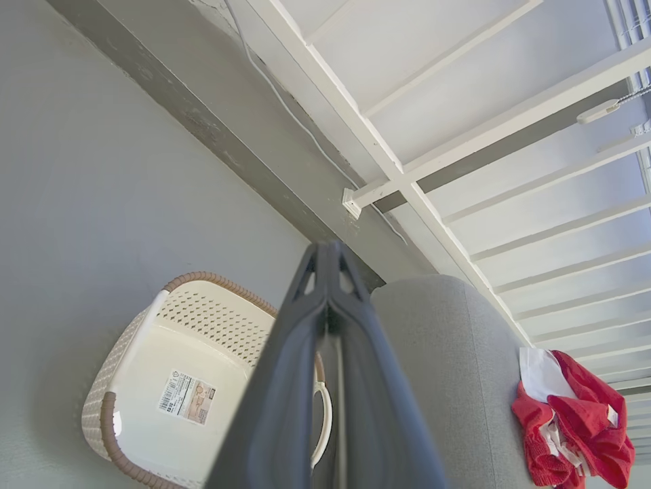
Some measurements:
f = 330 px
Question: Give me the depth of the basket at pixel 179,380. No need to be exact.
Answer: 48 centimeters.

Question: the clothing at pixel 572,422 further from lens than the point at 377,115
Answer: No.

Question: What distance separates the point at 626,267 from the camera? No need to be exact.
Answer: 112 centimeters.

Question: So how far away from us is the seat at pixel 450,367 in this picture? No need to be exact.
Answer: 56 centimeters.

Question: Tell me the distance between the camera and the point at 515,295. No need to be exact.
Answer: 130 centimeters.

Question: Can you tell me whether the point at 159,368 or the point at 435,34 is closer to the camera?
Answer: The point at 159,368.

